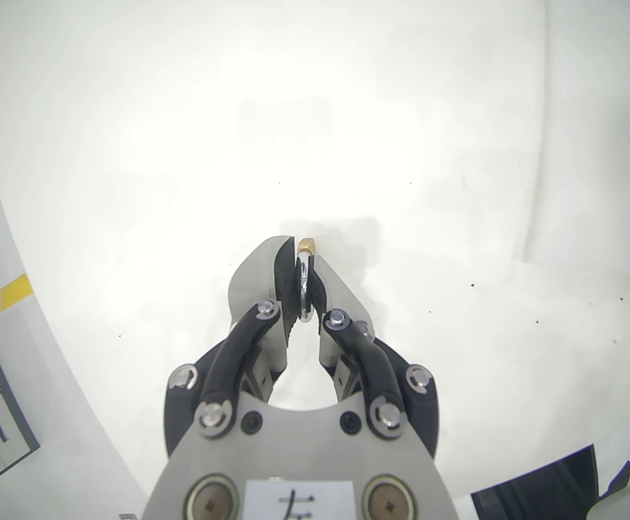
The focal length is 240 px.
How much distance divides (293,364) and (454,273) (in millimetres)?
140

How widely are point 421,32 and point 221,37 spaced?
14.1 cm

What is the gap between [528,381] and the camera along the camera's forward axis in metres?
0.17

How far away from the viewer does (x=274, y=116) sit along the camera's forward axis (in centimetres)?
16.5

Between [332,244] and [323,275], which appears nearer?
[323,275]

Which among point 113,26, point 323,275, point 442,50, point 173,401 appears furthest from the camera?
point 113,26

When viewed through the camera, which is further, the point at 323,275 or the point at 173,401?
the point at 323,275

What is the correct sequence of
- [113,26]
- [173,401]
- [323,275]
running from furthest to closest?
[113,26] > [323,275] > [173,401]

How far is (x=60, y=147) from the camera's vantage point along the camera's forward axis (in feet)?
0.61

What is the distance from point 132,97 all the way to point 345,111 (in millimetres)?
166

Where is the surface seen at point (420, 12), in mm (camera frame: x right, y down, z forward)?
(78, -170, 146)

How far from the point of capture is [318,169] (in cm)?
16.7

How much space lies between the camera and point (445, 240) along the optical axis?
0.16m

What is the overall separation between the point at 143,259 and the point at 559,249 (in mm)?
316

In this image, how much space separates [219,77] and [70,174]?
0.15m

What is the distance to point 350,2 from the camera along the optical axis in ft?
0.49

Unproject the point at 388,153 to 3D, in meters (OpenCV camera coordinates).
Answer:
(0.057, -0.074, 0.161)

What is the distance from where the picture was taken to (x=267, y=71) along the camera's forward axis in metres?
0.16

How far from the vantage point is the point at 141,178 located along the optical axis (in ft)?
0.59

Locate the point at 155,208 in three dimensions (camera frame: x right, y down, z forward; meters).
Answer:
(-0.119, -0.041, 0.183)

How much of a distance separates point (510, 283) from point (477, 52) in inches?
6.34

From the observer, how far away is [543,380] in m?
0.17
